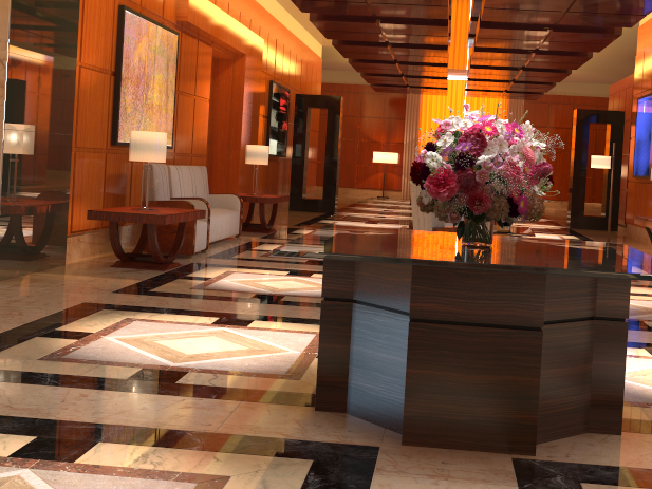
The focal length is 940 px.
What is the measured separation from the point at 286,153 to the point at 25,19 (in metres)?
12.9

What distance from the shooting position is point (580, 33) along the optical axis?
45.7 feet

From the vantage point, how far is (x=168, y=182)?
33.8ft

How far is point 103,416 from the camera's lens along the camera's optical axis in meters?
3.92

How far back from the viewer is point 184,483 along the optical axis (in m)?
3.18

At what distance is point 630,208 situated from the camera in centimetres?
1713

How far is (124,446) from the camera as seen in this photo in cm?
354

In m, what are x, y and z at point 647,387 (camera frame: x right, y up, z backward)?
(1.70, -0.75, -4.93)

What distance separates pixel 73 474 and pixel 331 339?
1294 millimetres

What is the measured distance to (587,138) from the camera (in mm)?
19066

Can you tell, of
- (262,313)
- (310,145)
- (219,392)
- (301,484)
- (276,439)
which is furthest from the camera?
(310,145)

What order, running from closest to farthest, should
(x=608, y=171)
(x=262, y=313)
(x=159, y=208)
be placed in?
(x=262, y=313), (x=159, y=208), (x=608, y=171)

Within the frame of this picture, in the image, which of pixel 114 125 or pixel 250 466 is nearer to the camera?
pixel 250 466

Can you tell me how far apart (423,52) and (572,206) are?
15.3 feet

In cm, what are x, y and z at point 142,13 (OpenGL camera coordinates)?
(-204, 257, -1036)

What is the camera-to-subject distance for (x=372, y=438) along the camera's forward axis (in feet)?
12.4

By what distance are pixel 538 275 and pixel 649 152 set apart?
42.2 feet

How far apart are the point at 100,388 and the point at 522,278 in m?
2.01

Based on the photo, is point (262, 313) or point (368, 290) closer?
point (368, 290)

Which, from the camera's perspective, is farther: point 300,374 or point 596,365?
point 300,374

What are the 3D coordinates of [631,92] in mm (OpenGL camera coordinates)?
(6983, 3469, -20922)

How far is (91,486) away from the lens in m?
3.12

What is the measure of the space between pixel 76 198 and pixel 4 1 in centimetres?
226
